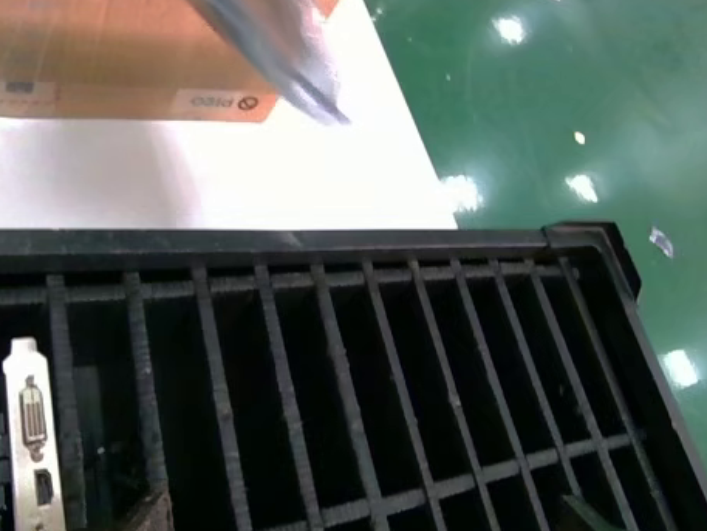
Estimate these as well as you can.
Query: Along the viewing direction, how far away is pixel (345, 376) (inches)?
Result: 15in.
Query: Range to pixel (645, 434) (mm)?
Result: 489mm.
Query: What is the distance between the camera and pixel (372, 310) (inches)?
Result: 16in.
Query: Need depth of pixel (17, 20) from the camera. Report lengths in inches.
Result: 15in.
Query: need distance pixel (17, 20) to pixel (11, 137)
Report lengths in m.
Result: 0.11m.
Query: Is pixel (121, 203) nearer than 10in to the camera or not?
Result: No.
